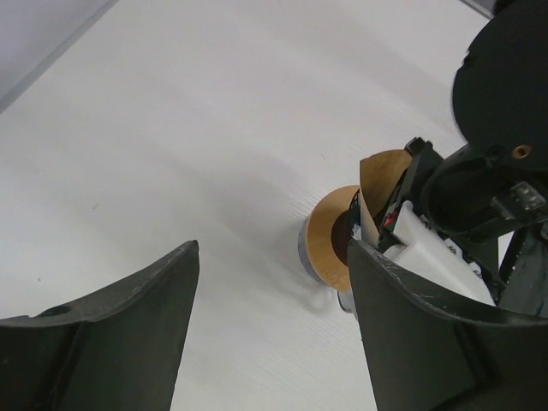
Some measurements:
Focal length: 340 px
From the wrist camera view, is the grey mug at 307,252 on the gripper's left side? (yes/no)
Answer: no
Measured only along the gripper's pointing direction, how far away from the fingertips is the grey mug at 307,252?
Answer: Approximately 10.9 cm.
